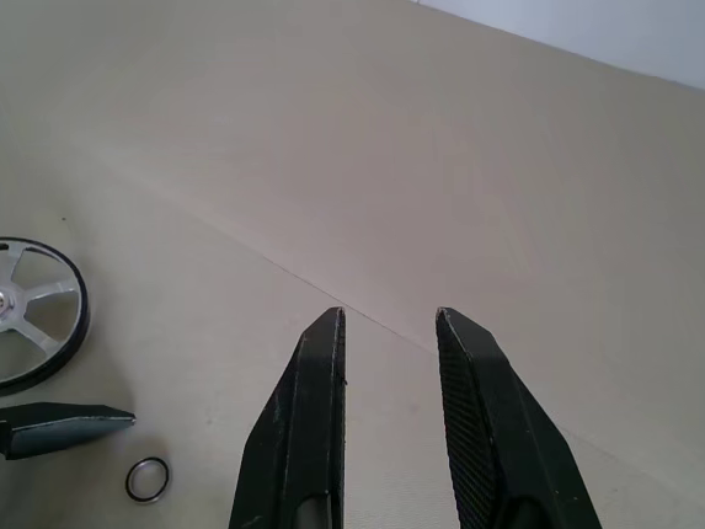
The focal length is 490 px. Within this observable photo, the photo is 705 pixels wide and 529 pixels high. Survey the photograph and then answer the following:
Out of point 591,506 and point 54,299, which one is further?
point 54,299

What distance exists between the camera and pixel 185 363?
0.827ft

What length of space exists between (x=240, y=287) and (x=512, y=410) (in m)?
0.233

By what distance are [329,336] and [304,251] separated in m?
0.224

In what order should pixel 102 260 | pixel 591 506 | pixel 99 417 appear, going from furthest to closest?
pixel 102 260 → pixel 99 417 → pixel 591 506

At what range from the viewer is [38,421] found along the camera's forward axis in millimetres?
202

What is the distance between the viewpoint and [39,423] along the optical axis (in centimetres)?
20.2

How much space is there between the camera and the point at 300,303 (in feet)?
0.933

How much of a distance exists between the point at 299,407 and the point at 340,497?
1.4 centimetres

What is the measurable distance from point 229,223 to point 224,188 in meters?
0.034

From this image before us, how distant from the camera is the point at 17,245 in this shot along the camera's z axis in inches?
10.34

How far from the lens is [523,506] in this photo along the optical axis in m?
0.063

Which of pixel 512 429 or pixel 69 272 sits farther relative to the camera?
pixel 69 272

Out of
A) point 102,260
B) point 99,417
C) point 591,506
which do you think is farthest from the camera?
point 102,260

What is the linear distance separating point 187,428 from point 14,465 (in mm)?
77

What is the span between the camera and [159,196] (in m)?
0.328

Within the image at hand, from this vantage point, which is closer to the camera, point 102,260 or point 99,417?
point 99,417

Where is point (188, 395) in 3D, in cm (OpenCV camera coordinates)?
(-8.2, 6.5, 24.2)

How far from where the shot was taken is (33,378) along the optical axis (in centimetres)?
23.2

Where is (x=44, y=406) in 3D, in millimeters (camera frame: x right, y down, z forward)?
(-136, 63, 211)

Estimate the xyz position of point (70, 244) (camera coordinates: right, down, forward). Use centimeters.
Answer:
(-17.0, -1.2, 28.7)

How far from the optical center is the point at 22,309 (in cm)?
24.8

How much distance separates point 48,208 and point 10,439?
0.165 metres
